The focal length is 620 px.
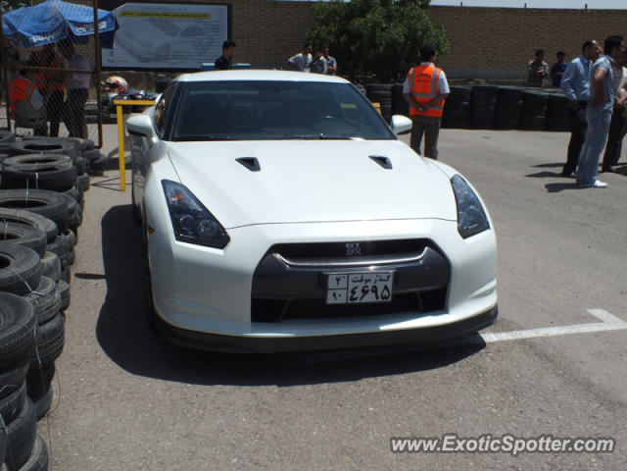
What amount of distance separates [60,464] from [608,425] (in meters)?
2.32

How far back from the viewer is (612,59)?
330 inches

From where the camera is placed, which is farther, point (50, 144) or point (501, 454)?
point (50, 144)

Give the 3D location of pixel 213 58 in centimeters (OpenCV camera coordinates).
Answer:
(-404, -712, 2505)

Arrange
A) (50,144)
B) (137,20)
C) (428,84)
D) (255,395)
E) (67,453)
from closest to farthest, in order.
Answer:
1. (67,453)
2. (255,395)
3. (50,144)
4. (428,84)
5. (137,20)

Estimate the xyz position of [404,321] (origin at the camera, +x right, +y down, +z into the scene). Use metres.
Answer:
(0.45, 0.43, 3.09)

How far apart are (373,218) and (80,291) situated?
2.26 m

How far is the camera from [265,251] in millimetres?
2930

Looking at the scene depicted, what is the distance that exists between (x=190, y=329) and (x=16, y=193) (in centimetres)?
196

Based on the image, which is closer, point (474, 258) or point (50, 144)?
point (474, 258)

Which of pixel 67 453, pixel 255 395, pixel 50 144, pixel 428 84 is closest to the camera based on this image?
pixel 67 453

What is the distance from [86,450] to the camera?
2.51m

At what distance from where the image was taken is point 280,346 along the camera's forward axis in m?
2.96

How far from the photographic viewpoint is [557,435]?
2.68 m

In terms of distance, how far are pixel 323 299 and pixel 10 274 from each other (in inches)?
55.3

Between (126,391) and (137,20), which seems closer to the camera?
(126,391)

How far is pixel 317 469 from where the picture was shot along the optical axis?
7.98ft

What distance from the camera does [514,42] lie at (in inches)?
1226

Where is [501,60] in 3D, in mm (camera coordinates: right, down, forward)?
(9439, -8798, 31297)

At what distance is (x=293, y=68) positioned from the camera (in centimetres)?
1633

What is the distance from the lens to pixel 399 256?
304cm

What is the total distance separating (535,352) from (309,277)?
1451 mm

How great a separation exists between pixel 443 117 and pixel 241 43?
14.9 m
